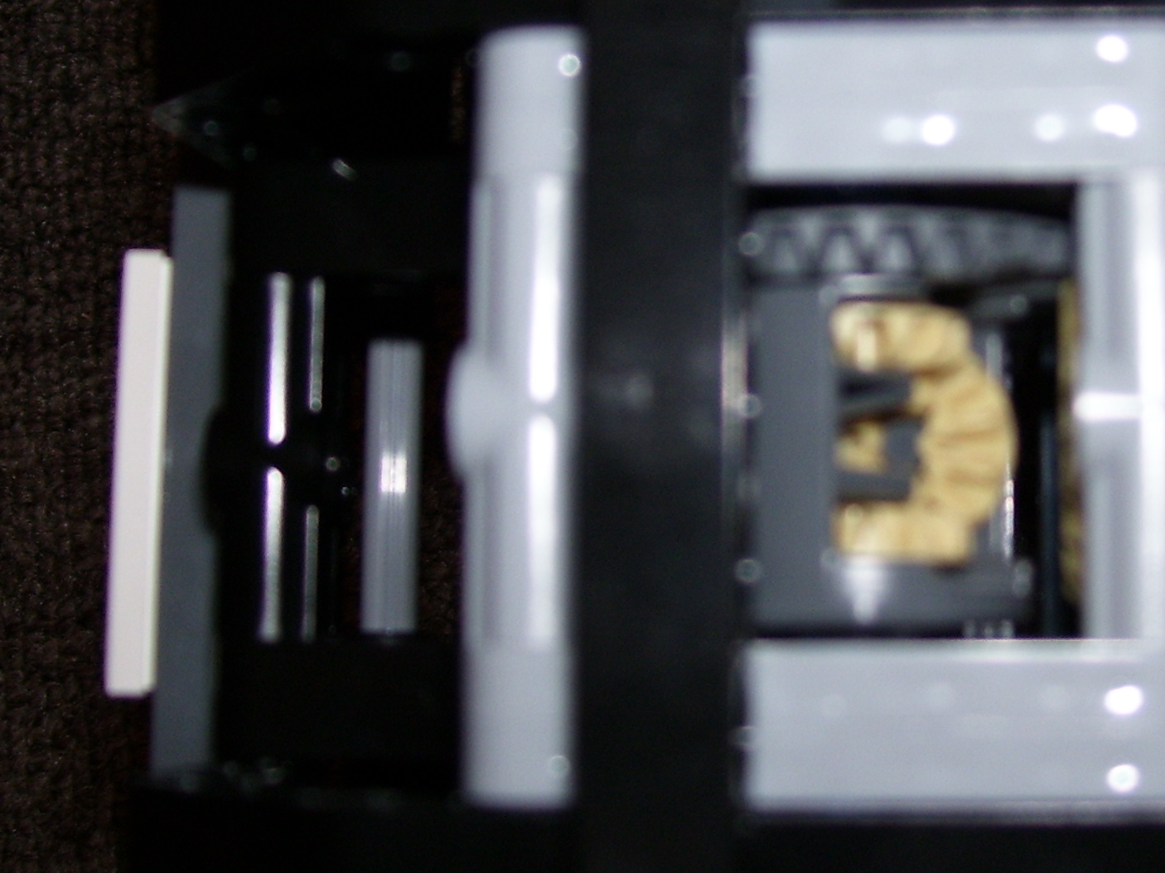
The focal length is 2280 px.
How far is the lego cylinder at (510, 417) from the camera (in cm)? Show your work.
Endpoints: (515, 30), (506, 804)
Real size ≈ 4.1 cm
Size in pixels = sqrt((515 - 506)^2 + (804 - 30)^2) = 774 px
Depth = focal length * real size / size in pixels = 2280 * 4.1 / 774 = 12.1 cm
